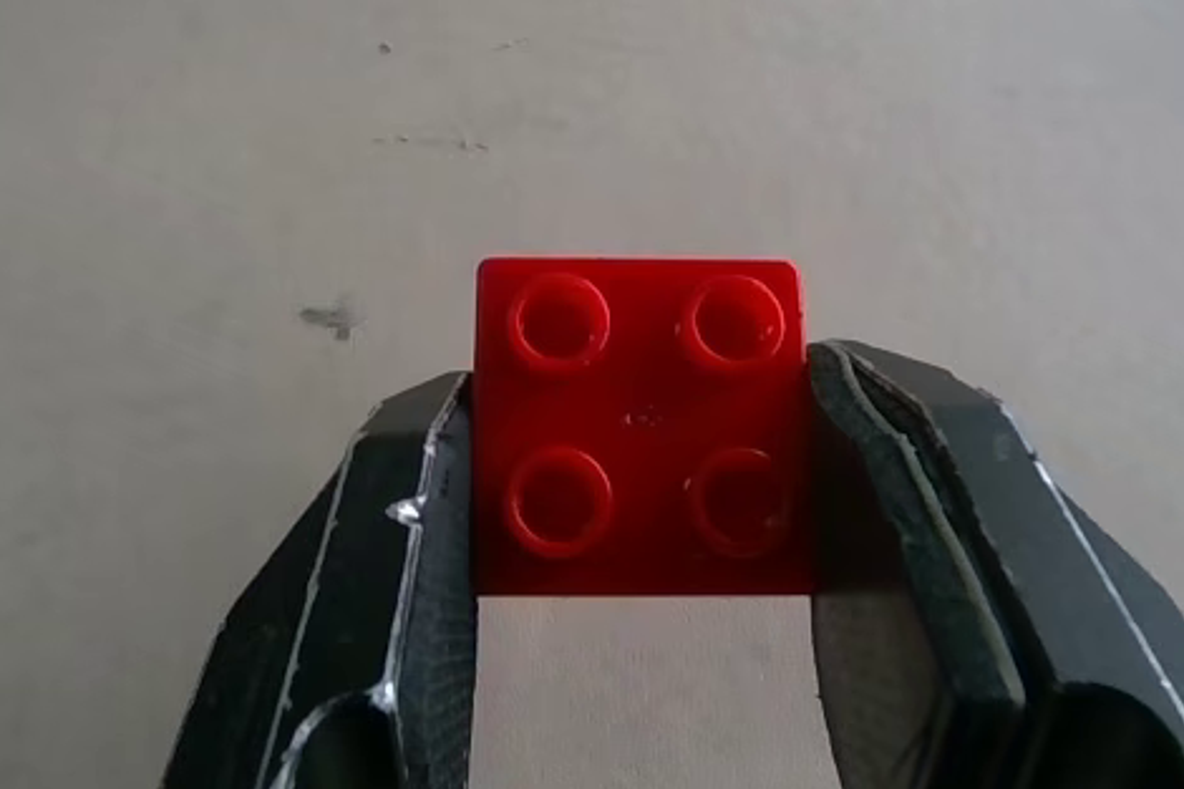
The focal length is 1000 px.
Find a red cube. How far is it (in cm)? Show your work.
Position in the image: (638, 381)
Edge pixels: (642, 260), (642, 593)
Apparent span = 593 − 260 = 333 px
Actual span ≈ 2.8 cm
Depth = focal length × actual span / apparent span = 1000 × 2.8 / 333 = 8.4 cm
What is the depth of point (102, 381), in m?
0.138
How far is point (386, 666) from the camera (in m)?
0.059
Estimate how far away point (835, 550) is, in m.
0.079
